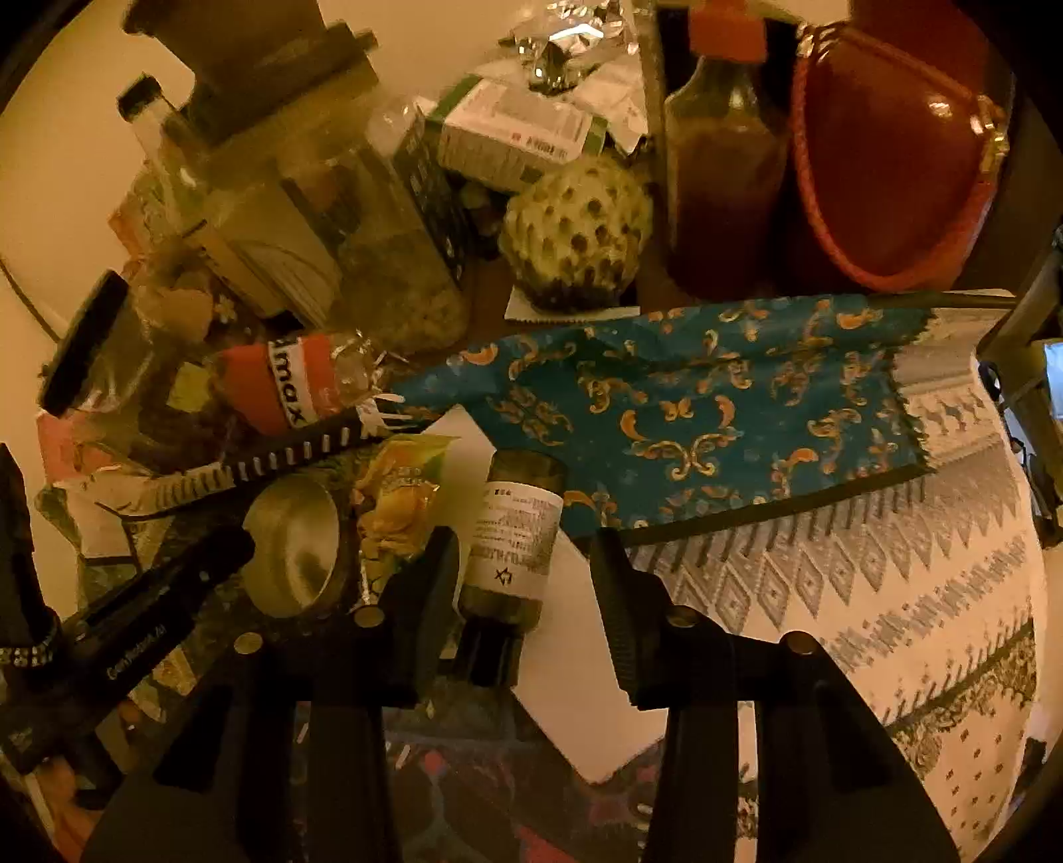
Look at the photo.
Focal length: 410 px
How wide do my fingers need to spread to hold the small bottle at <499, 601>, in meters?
About 0.024 meters

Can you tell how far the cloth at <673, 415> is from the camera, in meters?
About 0.162 meters

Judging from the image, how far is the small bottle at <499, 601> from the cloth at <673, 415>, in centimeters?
About 10.3 centimeters

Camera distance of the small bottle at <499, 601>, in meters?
About 0.110 meters

